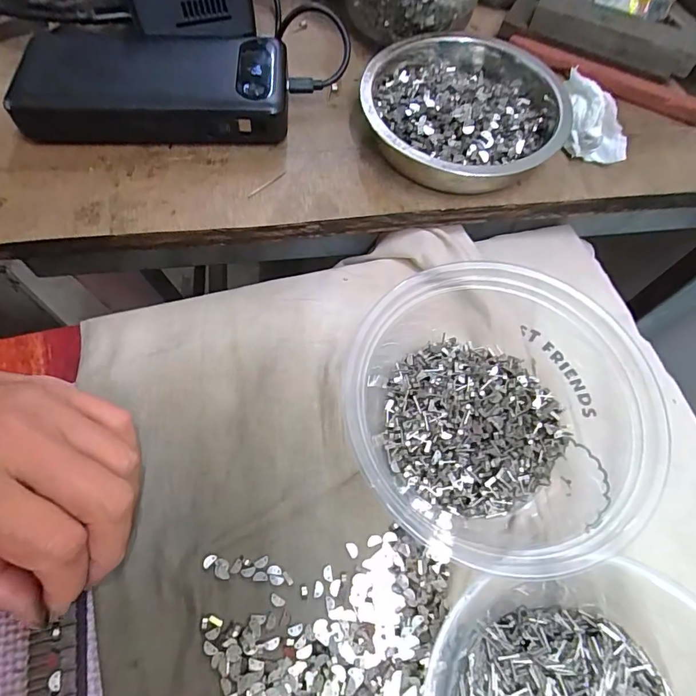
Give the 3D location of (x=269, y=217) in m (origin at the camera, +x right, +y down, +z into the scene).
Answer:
(-0.044, -0.073, 0.253)

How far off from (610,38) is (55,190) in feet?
1.19

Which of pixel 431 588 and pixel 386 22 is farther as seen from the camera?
pixel 386 22

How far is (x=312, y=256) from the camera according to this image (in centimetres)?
32.1

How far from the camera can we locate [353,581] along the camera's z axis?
7.90 inches

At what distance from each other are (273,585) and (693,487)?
0.22 meters

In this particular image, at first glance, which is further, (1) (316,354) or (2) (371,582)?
(1) (316,354)

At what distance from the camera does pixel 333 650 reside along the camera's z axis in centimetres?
18.7

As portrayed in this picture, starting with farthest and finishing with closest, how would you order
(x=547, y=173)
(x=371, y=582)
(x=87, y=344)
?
(x=547, y=173) → (x=87, y=344) → (x=371, y=582)

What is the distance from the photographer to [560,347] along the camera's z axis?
270 mm

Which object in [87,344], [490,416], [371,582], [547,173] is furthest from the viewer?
[547,173]

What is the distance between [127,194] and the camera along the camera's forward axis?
0.26m

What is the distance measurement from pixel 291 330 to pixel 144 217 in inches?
4.08

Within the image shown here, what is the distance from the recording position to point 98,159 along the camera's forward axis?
26.8cm

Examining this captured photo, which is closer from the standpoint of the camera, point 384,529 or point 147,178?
point 384,529

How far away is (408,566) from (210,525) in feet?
0.30

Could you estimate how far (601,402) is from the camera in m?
0.26

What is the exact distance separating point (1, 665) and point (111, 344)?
147mm

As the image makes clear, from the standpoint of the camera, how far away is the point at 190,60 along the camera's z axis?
26.9cm

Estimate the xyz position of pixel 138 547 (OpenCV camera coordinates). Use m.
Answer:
(-0.094, 0.089, 0.202)

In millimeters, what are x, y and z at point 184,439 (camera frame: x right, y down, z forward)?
(-82, 46, 225)

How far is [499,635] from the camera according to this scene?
190mm

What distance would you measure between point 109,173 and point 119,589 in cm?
22.2
